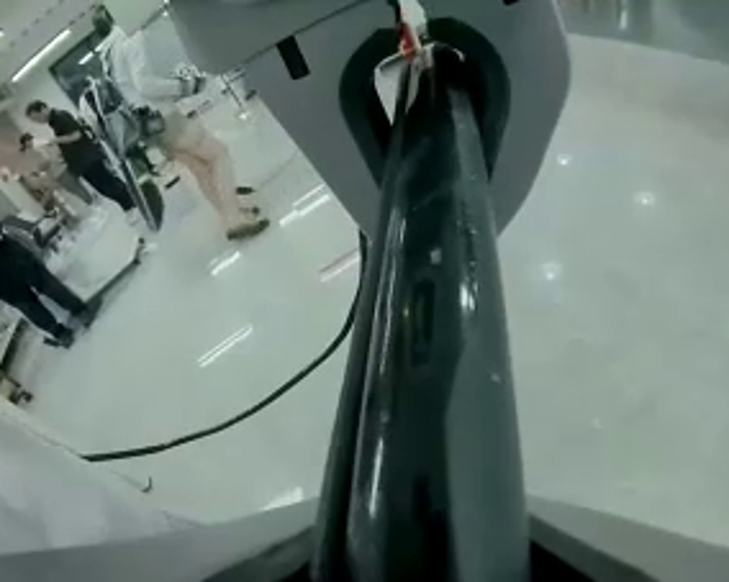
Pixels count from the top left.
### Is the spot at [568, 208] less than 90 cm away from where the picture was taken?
No.

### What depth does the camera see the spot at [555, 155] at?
165.5 cm.

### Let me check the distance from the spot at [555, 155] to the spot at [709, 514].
159.3 cm.

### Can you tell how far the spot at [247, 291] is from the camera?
202.2 cm.

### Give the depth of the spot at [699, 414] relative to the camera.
73.1 cm.

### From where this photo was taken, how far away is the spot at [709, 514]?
58.7 cm.

